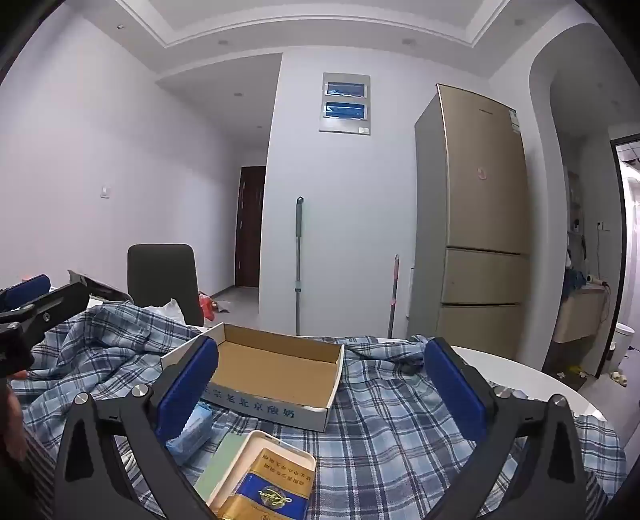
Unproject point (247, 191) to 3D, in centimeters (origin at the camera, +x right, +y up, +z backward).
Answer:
(-125.4, 132.5, -405.5)

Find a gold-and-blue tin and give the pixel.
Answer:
[264,480]

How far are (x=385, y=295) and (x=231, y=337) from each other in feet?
3.810

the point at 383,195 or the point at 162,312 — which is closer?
the point at 162,312

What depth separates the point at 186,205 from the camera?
2.512 metres

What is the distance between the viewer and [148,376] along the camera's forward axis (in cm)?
28.2

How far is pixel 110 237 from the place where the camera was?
4.547ft

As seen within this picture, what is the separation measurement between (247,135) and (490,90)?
10.609 ft

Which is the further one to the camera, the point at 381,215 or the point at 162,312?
the point at 381,215

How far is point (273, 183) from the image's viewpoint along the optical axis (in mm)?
1432

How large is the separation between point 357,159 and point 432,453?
1.480 metres

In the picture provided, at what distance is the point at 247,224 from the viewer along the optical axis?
410.4cm

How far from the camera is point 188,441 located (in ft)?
0.522

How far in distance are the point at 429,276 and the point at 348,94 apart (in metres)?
1.257

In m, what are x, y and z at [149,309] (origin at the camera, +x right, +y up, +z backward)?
(-0.354, -0.087, -0.419)

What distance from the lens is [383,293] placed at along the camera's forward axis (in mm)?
1450

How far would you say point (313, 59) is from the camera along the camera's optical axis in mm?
1312

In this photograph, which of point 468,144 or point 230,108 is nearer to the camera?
point 468,144
